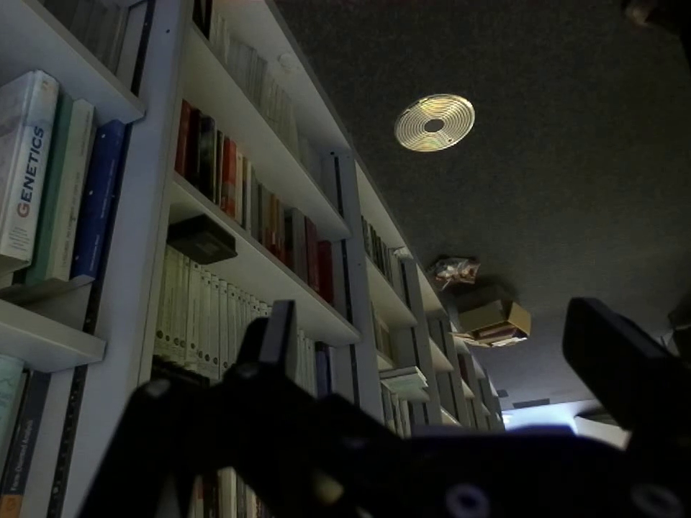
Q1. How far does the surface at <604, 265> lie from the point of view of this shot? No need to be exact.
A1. Roughly 328 centimeters

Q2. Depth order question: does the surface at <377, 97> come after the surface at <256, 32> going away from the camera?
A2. Yes

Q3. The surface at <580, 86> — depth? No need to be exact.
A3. Roughly 188 centimeters

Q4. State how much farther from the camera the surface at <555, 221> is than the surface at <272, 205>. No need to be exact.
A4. Roughly 125 centimeters

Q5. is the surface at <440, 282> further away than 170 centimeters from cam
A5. Yes

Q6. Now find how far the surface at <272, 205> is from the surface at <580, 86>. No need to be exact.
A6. Roughly 128 centimeters

